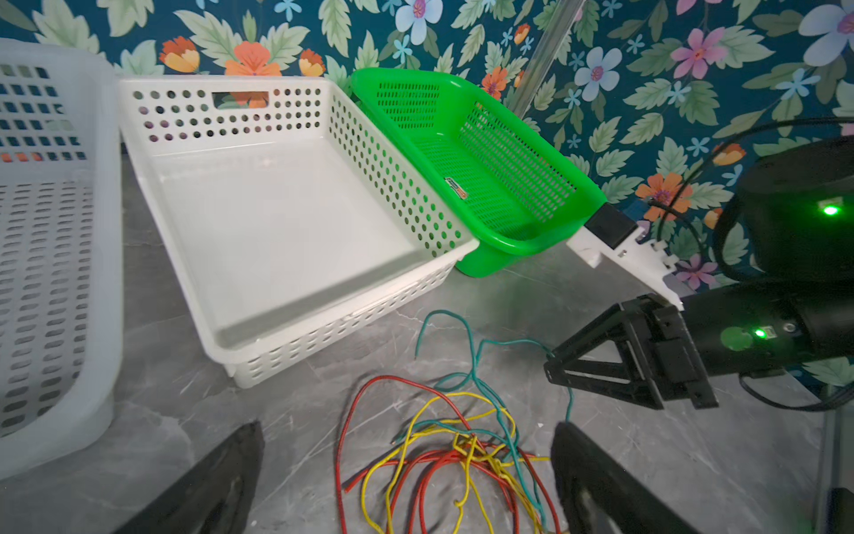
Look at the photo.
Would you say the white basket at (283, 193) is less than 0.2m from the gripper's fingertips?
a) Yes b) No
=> b)
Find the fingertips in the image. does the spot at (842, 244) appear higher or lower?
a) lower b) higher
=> b)
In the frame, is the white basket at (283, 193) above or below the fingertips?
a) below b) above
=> b)
